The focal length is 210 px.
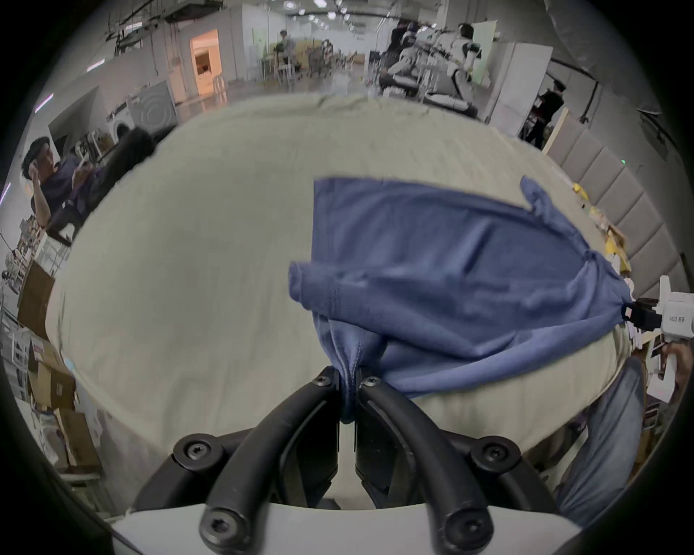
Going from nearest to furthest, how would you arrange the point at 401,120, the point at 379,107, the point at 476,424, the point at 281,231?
the point at 476,424 → the point at 281,231 → the point at 401,120 → the point at 379,107

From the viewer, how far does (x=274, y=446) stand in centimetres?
4.7

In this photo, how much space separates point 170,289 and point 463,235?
34.3 cm

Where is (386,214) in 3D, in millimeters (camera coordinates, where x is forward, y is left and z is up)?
(217, -44, 71)

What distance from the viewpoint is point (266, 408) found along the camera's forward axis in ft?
0.44

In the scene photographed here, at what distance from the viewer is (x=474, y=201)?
0.25 meters

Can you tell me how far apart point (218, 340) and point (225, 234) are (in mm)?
125

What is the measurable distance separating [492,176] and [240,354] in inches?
21.37

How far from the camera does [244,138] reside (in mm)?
357

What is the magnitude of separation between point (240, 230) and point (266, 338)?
0.438ft

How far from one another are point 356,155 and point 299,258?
0.763 feet

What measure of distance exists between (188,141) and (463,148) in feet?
2.49

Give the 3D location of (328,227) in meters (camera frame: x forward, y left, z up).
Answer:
(0.219, 0.021, 0.056)

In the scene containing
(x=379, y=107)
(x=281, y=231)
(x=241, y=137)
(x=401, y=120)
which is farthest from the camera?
(x=379, y=107)

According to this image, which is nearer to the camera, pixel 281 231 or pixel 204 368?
pixel 204 368

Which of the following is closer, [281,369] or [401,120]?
[281,369]

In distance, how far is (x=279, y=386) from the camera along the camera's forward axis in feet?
0.47

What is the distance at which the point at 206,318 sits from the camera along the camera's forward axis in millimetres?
166

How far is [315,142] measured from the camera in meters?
0.34

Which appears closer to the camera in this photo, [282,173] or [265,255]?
[265,255]

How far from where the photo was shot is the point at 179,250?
20.1cm

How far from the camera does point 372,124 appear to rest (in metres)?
0.41

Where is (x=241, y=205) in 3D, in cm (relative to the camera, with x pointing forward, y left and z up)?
(24.0, 14.0, 9.8)
